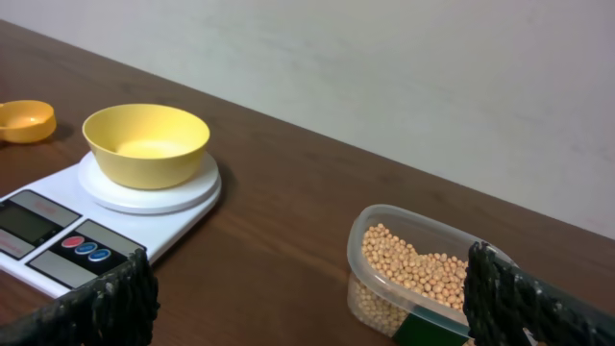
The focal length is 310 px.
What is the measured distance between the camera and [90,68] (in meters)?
0.657

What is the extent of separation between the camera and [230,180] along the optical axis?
1.386 feet

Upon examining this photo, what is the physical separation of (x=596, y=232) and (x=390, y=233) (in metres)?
0.479

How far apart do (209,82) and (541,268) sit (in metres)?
0.644

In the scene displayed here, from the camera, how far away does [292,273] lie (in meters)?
0.310

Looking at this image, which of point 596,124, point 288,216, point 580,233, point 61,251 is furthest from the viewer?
point 580,233

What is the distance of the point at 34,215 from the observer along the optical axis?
0.902 ft

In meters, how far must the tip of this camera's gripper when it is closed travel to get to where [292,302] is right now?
0.206

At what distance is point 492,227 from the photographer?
0.460 m

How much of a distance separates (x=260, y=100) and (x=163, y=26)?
0.814 feet

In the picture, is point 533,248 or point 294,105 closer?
point 533,248

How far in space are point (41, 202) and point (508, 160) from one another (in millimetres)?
646

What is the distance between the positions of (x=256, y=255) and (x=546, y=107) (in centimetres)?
49.3

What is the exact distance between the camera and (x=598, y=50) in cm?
43.5

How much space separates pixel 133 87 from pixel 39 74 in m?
0.159

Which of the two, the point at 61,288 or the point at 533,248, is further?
the point at 533,248

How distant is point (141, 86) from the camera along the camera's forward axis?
0.633 metres

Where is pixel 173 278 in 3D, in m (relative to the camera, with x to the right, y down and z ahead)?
(-0.117, 0.095, 0.277)

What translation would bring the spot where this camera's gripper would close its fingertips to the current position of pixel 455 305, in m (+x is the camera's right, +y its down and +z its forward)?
(0.122, 0.073, 0.155)

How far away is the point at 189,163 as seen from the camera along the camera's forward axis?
306mm

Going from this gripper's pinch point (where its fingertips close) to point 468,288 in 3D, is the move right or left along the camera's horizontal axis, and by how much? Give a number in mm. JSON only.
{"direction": "right", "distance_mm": 45}

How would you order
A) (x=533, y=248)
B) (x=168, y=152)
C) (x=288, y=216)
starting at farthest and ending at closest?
(x=533, y=248), (x=288, y=216), (x=168, y=152)

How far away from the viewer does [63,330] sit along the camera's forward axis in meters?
0.062

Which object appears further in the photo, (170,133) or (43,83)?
(43,83)

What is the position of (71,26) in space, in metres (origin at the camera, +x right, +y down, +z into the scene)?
(-0.530, -0.330, 0.702)

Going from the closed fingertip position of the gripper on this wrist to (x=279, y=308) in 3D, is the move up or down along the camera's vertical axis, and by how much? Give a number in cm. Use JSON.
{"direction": "down", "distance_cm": 8.6}

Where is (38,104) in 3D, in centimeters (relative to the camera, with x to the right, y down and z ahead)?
(-34.2, -8.6, 39.7)
